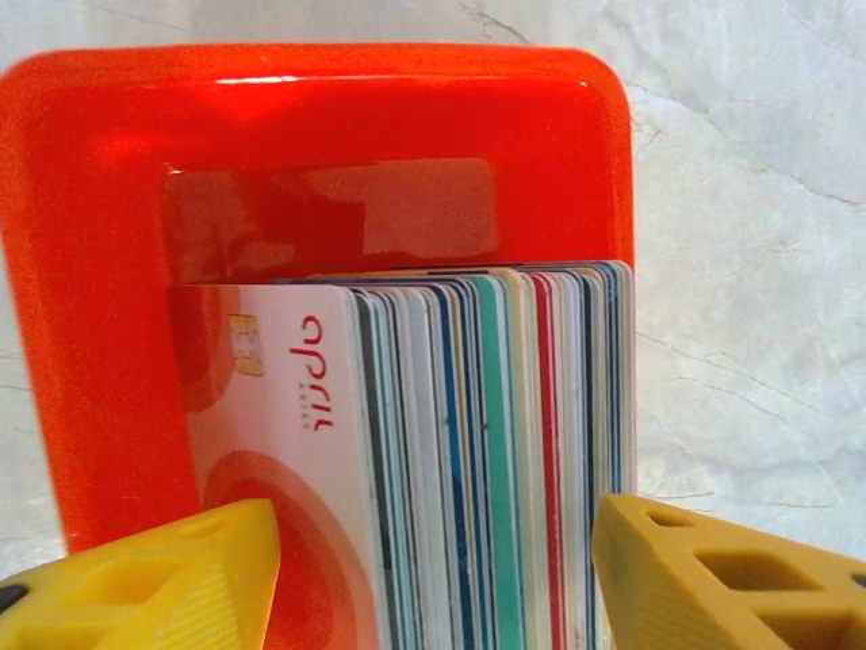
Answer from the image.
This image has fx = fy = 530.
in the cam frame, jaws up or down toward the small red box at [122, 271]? Up
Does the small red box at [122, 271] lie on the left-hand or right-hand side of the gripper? Left
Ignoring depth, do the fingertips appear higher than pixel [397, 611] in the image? Yes
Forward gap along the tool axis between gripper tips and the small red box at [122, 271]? Approx. 0.030 metres
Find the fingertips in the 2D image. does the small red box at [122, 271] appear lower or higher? Higher
